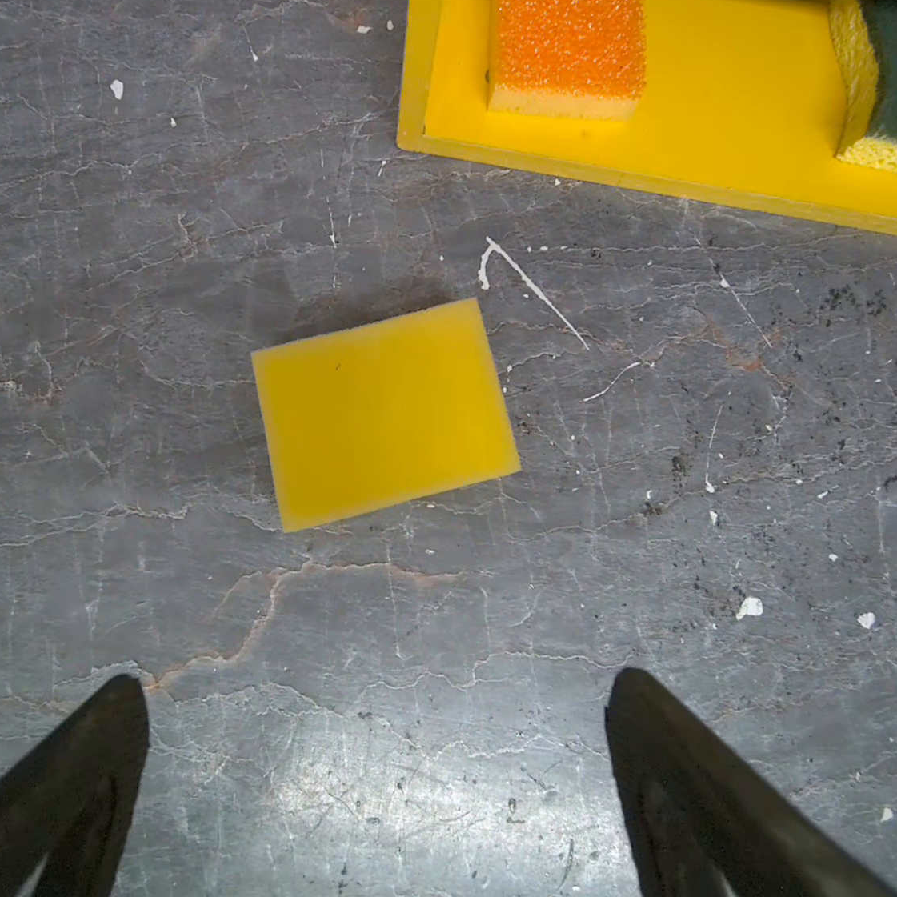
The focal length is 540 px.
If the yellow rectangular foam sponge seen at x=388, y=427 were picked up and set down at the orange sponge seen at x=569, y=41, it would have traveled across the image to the right.
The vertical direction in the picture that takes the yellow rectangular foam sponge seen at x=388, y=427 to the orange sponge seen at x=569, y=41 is up.
